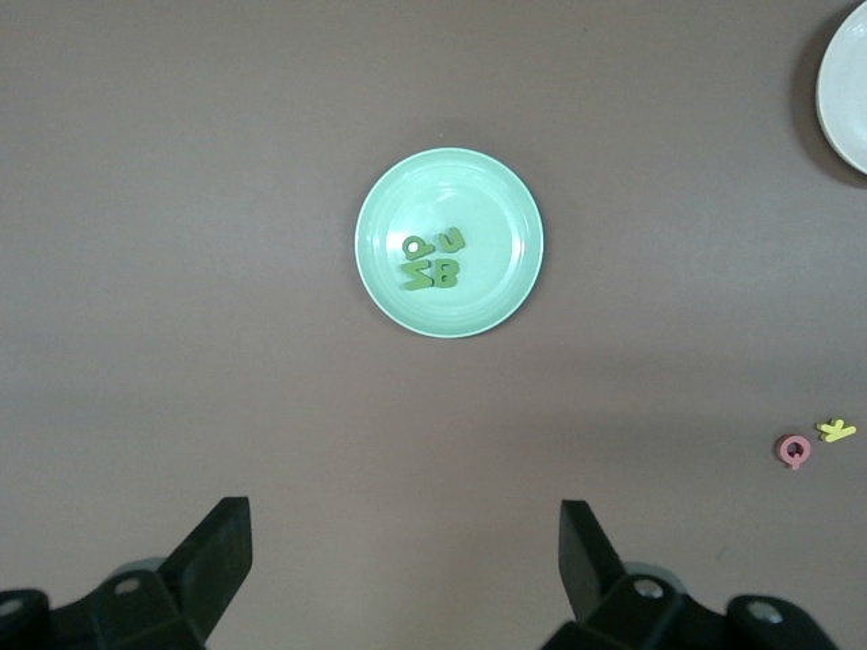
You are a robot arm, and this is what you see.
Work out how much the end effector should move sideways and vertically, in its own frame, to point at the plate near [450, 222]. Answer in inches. Right by 0.9 in, then up by 5.7 in
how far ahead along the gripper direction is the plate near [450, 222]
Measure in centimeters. 42.4 cm
